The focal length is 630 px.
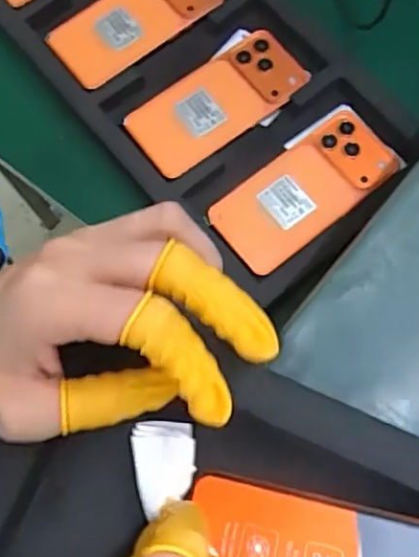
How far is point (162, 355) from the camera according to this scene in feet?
0.690

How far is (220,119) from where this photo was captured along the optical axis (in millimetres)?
560

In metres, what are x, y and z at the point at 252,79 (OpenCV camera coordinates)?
(0.039, -0.182, 0.569)

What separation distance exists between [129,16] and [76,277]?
43.5 centimetres

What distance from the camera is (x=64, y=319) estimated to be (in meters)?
0.216

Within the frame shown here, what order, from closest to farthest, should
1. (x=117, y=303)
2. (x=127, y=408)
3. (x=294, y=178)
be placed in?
(x=117, y=303) < (x=127, y=408) < (x=294, y=178)

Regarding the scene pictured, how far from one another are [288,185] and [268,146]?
4.6cm

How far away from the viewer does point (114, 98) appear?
0.558 metres

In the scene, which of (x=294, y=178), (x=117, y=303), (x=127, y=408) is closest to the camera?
(x=117, y=303)

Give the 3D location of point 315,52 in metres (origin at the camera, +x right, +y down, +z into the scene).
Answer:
(0.097, -0.206, 0.565)

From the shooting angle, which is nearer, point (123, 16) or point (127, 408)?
point (127, 408)

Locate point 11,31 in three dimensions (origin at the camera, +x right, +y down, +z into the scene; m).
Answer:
(-0.183, -0.228, 0.577)

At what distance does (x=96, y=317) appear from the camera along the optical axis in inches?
8.37

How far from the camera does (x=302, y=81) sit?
0.565m

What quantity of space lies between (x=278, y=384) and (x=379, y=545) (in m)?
0.069

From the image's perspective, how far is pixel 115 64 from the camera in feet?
1.874

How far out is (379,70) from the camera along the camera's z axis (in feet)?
1.829

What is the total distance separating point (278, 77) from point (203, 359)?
414 millimetres

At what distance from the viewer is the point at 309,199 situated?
52.8 cm

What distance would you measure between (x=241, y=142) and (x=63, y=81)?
0.171 metres

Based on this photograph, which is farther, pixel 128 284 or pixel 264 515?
pixel 264 515

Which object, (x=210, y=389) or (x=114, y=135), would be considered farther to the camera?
(x=114, y=135)
